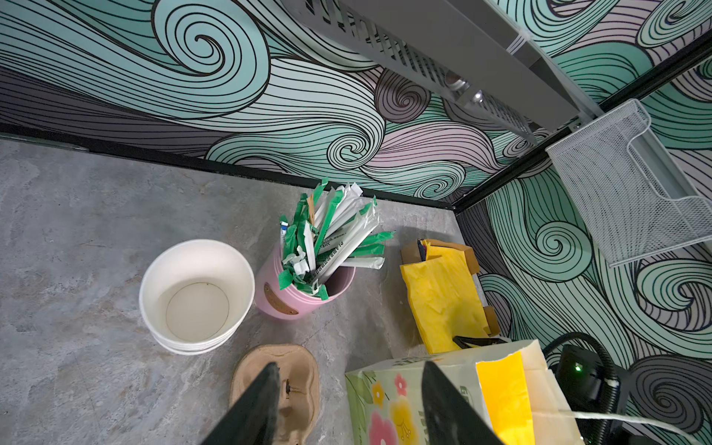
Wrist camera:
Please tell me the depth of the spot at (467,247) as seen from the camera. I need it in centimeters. 65 centimeters
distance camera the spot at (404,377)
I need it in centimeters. 30 centimeters
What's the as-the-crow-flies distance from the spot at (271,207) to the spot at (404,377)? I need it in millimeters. 351 millimeters
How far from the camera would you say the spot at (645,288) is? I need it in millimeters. 510 millimeters
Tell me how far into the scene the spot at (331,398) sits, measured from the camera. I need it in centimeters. 40 centimeters
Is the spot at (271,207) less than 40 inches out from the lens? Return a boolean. true
